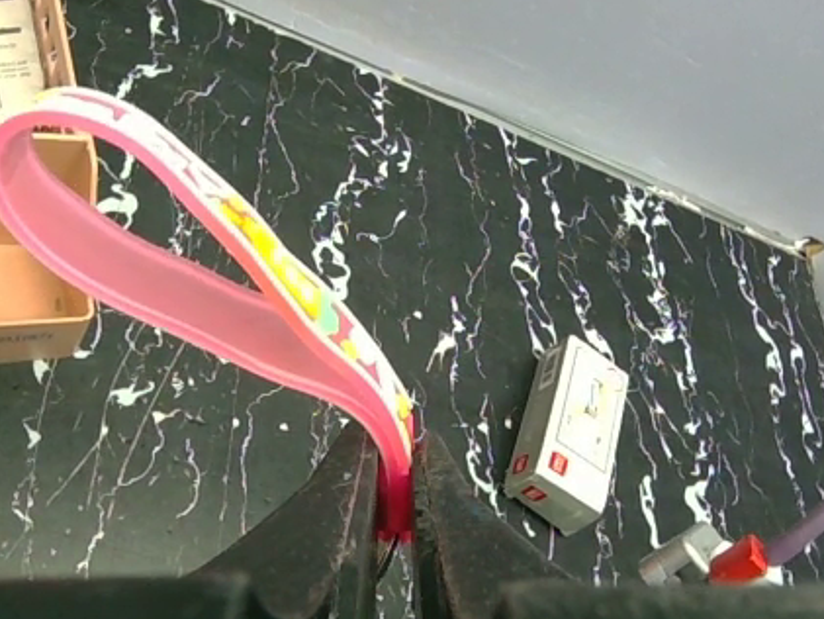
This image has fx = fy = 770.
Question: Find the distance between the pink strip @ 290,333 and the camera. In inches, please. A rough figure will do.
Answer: Approximately 5 in.

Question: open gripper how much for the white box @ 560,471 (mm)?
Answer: Approximately 60 mm.

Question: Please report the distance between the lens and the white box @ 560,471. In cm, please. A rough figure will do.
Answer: Approximately 45 cm.

